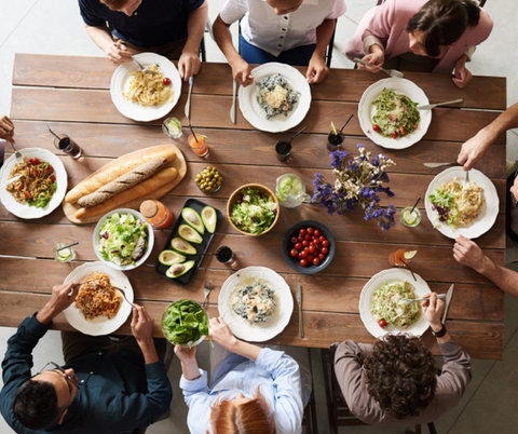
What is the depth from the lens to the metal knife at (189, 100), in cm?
216.6
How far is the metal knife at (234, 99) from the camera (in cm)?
215.2
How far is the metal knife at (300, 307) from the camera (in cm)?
198.2
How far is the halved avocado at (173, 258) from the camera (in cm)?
202.0
